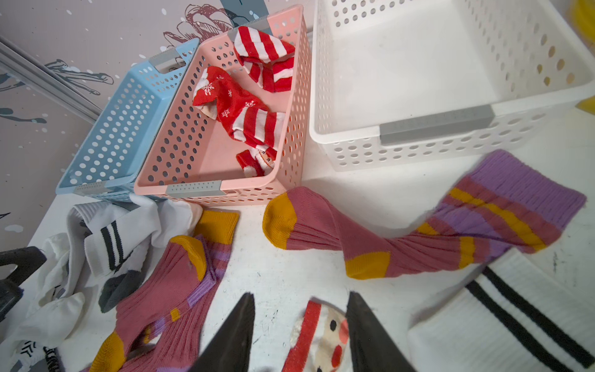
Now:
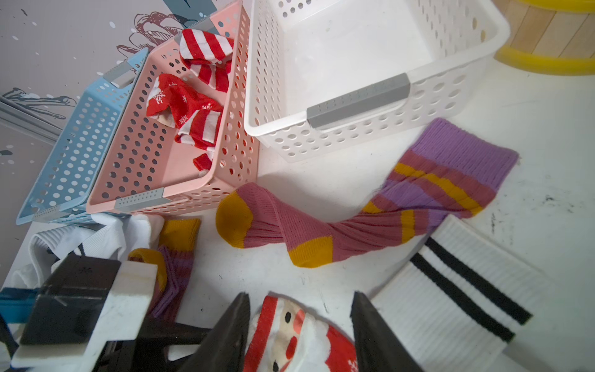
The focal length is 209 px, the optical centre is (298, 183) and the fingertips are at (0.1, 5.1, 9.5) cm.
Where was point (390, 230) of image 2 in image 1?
[449, 254]
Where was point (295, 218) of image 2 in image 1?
[353, 229]
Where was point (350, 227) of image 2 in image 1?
[408, 246]
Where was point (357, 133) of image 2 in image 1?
[416, 152]
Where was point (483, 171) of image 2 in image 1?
[548, 209]
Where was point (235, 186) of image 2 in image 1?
[287, 188]
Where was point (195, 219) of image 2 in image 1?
[234, 213]
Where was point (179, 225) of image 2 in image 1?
[217, 217]
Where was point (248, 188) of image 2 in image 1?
[299, 192]
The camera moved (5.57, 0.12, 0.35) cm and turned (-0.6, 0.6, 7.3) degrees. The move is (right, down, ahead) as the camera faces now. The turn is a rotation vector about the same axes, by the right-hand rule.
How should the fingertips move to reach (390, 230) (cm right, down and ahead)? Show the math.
In image 1: (449, 254)
Lens distortion: small
With the camera's turn undone = (449, 254) rotated by (0.6, -0.6, -7.3) degrees = (453, 232)
Disparity in x = 453 - 390 = 63 px
Pixels from centre = 453 - 298 = 155 px
Depth = (focal length × move right - pixels from centre × move ahead) / disparity = (209 × 5.57 - 155 × 0.35) / 63 = (1164.13 - 54.25) / 63 = 1109.88 / 63 = 17.6 cm
Right of the camera ≈ 7.8 cm
Down from the camera ≈ 3.6 cm
Offset = (right, down, depth) - fingertips = (7.8, 3.6, 17.6) - (0.1, 5.1, 9.5) = (7.7, -1.5, 8.1) cm
Is that point where the fingertips would close? no
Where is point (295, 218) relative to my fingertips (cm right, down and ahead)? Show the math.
In image 1: (353, 229)
Lens distortion: small
With the camera's turn undone = (353, 229) rotated by (0.6, -0.6, -7.3) degrees = (356, 219)
Disparity in x = 356 - 295 = 61 px
Pixels from centre = 356 - 298 = 58 px
Depth = (focal length × move right - pixels from centre × move ahead) / disparity = (209 × 5.57 - 58 × 0.35) / 61 = (1164.13 - 20.3) / 61 = 1143.83 / 61 = 18.8 cm
Right of the camera ≈ -0.3 cm
Down from the camera ≈ 2.9 cm
Offset = (right, down, depth) - fingertips = (-0.3, 2.9, 18.8) - (0.1, 5.1, 9.5) = (-0.4, -2.2, 9.3) cm
Is that point where the fingertips would close? no
